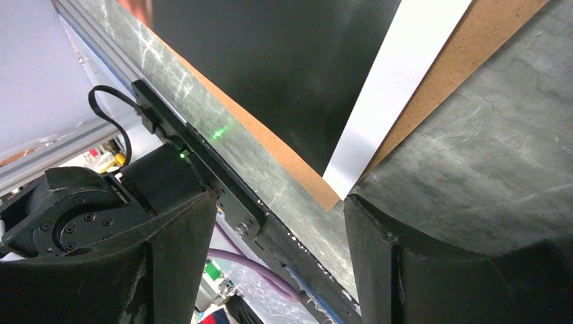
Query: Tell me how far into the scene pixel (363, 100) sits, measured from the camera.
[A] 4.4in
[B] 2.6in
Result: A
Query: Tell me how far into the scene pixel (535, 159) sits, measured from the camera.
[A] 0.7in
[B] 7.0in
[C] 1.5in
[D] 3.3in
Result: D
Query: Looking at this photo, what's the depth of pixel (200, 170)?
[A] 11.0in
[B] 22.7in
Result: A
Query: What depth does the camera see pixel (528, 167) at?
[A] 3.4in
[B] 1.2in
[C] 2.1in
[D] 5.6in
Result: A
